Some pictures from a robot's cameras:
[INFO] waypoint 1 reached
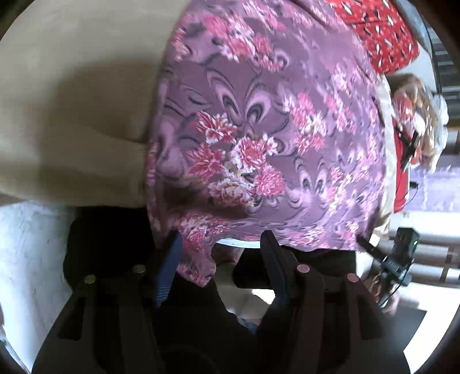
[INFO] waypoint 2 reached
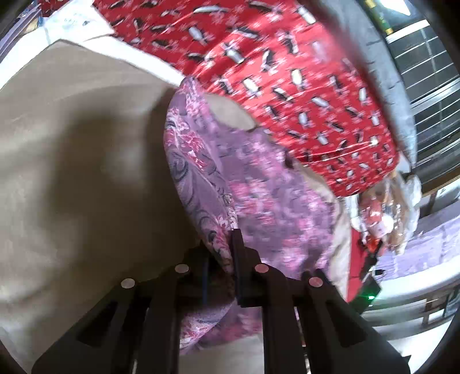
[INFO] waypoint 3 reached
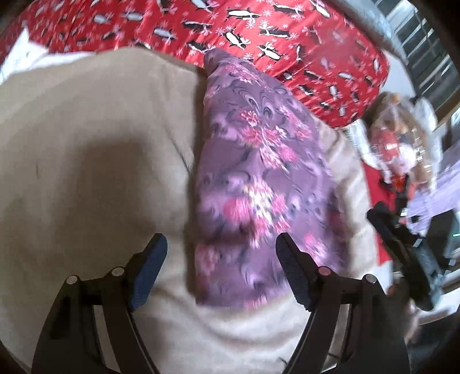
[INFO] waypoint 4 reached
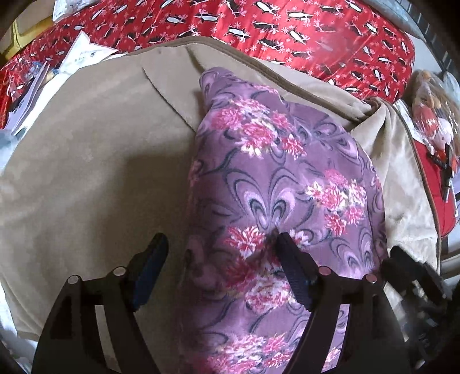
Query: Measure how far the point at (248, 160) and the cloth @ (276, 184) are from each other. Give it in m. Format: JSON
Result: {"answer_m": 0.022}
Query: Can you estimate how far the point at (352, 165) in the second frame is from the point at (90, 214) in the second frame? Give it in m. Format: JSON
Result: {"answer_m": 0.605}
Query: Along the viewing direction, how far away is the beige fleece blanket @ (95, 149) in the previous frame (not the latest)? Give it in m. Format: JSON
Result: {"answer_m": 0.131}
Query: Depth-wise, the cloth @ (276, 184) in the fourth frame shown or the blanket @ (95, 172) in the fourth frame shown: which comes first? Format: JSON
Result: {"answer": "cloth"}
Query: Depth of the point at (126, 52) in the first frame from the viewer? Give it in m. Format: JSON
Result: {"answer_m": 0.082}
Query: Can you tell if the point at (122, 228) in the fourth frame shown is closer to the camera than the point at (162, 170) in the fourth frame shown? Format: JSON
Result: {"answer": true}
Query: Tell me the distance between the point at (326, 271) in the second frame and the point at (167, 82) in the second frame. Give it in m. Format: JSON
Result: {"answer_m": 0.483}
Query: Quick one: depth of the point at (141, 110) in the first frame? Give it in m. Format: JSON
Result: {"answer_m": 0.097}
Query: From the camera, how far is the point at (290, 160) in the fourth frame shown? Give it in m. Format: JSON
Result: {"answer_m": 0.112}
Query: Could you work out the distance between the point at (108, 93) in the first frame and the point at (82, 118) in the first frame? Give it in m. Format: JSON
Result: {"answer_m": 0.024}
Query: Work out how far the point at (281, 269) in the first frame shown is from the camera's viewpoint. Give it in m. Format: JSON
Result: {"answer_m": 0.079}
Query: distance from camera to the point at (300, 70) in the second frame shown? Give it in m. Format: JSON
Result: {"answer_m": 0.257}
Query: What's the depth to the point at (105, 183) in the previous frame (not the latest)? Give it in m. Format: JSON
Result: {"answer_m": 0.126}
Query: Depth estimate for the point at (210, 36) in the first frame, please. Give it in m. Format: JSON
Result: {"answer_m": 0.097}
